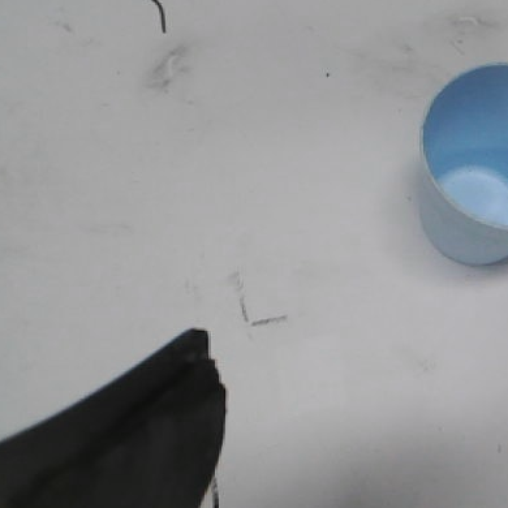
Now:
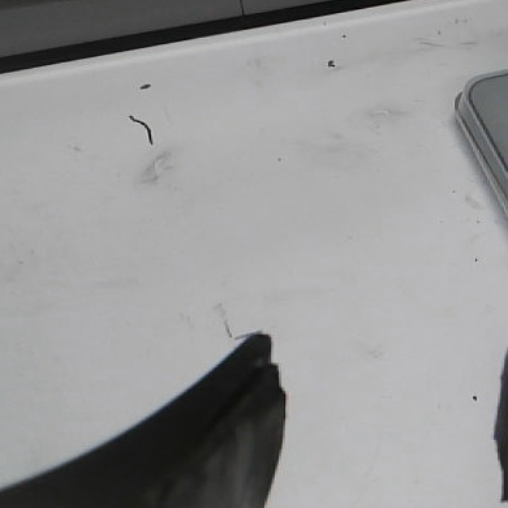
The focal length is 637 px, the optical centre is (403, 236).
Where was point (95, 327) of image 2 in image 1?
[79, 285]
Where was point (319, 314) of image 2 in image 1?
[361, 301]
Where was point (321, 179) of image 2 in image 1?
[379, 110]
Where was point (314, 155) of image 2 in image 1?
[374, 74]
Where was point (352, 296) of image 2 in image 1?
[404, 281]
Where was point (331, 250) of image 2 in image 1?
[383, 214]
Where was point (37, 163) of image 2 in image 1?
[15, 43]
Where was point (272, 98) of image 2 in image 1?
out of view
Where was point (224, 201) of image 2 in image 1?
[252, 127]
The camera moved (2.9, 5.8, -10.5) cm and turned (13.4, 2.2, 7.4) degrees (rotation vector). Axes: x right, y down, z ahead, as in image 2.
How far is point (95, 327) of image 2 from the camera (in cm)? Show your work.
In image 1: (79, 285)
Lens distortion: small
Corrected for the turn = (79, 285) rotated by (-13.4, -2.2, -7.4) degrees = (48, 490)
Disparity in y = 490 − 327 = 163 px
Pixels from centre = 490 − 236 = 254 px
Depth = (focal length × move down − pixels from centre × move ahead) ÷ disparity = (637 × 5.8 − 254 × (-10.5)) ÷ 163 = (3694.6 − (-2667)) ÷ 163 = 6361.6 ÷ 163 = 39.0 cm
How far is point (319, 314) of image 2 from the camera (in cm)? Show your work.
In image 1: (361, 301)
Lens distortion: small
Corrected for the turn = (361, 301) rotated by (-13.4, -2.2, -7.4) degrees = (353, 465)
Disparity in y = 465 − 314 = 151 px
Pixels from centre = 465 − 236 = 229 px
Depth = (focal length × move down − pixels from centre × move ahead) ÷ disparity = (637 × 5.8 − 229 × (-10.5)) ÷ 151 = (3694.6 − (-2404.5)) ÷ 151 = 6099.1 ÷ 151 = 40.4 cm
